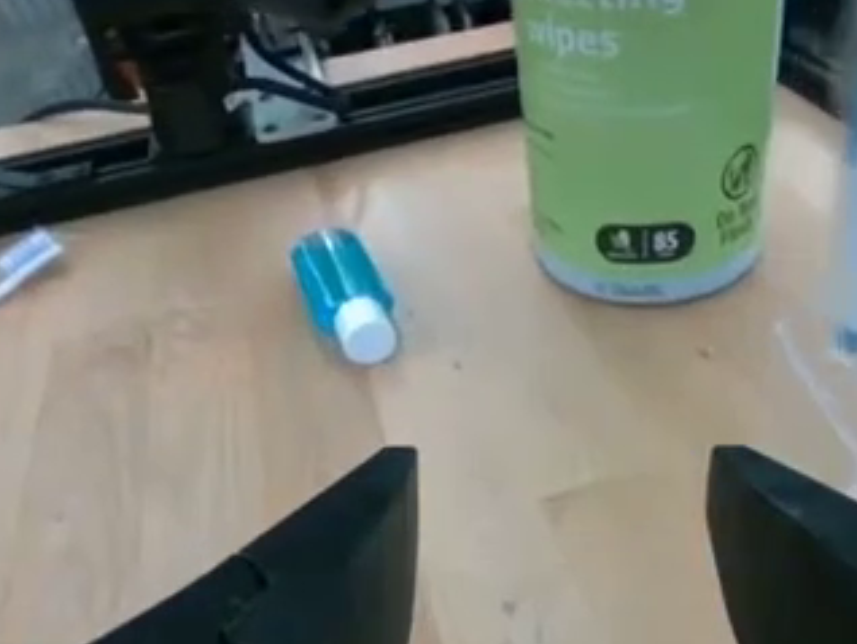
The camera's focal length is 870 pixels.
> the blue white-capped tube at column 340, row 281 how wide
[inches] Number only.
1.4
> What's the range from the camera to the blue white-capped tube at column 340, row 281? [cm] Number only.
39.6
